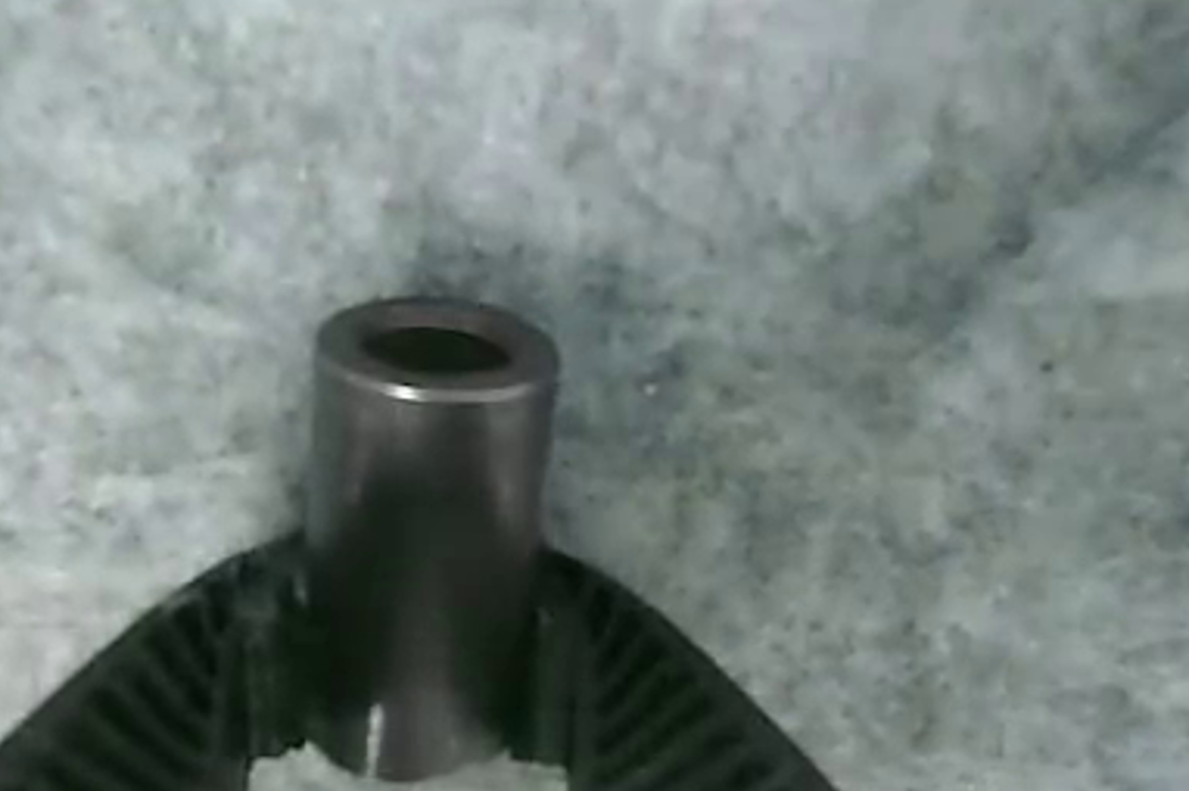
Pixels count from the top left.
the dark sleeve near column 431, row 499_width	18 millimetres
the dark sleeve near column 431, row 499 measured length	38 millimetres
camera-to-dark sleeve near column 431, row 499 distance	102 millimetres
